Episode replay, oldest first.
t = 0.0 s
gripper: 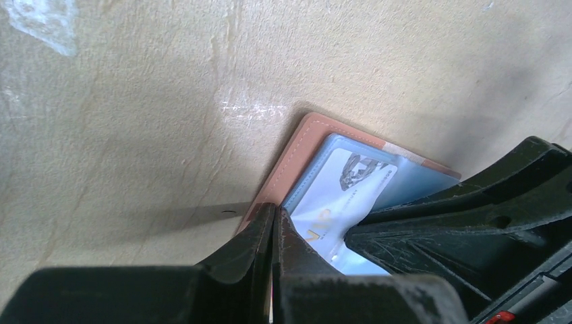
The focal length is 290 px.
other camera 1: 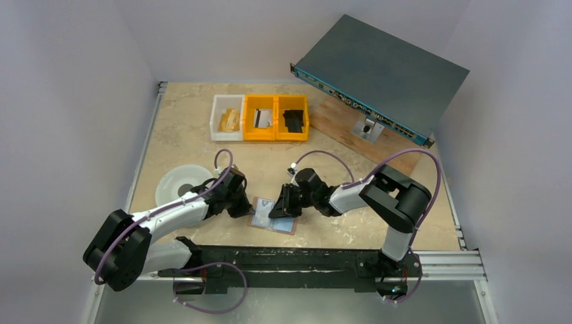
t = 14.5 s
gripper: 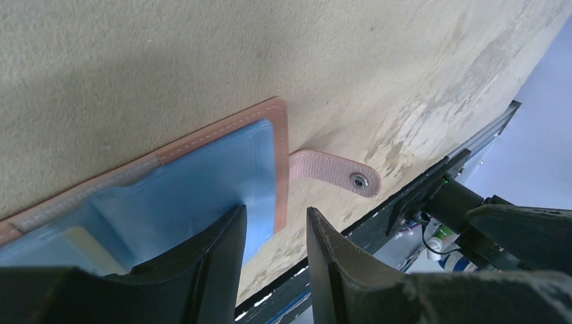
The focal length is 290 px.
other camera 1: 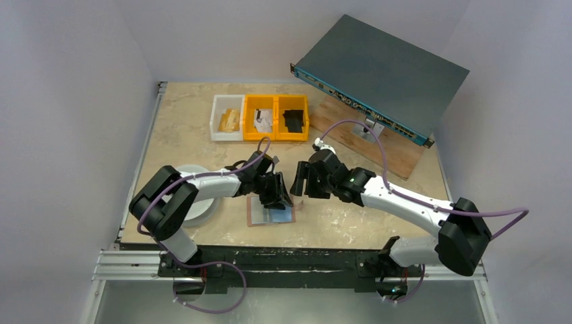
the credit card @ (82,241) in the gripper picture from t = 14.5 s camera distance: 99 millimeters
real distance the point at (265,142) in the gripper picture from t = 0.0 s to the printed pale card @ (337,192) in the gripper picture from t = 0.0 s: 53 millimeters
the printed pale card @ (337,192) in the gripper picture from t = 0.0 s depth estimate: 159 millimeters
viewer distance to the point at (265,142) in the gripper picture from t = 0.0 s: 132 millimeters
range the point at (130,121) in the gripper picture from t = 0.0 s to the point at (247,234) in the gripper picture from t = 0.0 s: 58 millimeters
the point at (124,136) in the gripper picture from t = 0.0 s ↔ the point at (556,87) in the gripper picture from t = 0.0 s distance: 299 millimeters
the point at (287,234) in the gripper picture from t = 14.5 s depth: 220 millimeters
